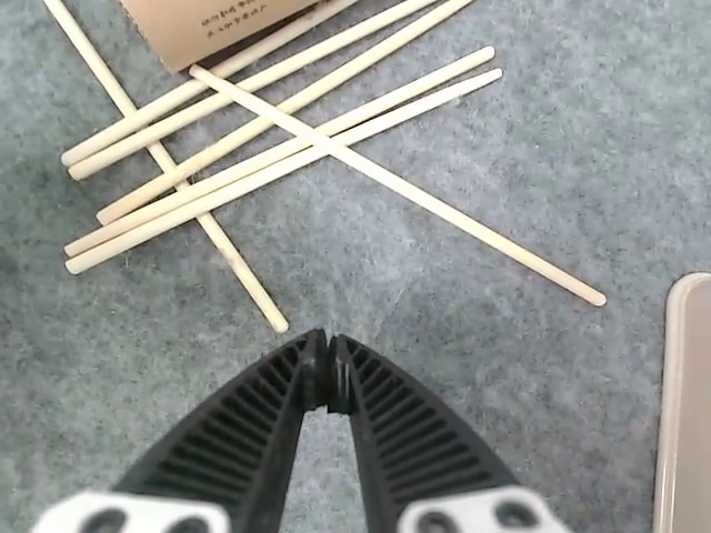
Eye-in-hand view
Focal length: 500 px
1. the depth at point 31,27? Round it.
20 cm
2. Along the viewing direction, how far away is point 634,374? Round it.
22 cm
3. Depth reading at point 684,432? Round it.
21 cm
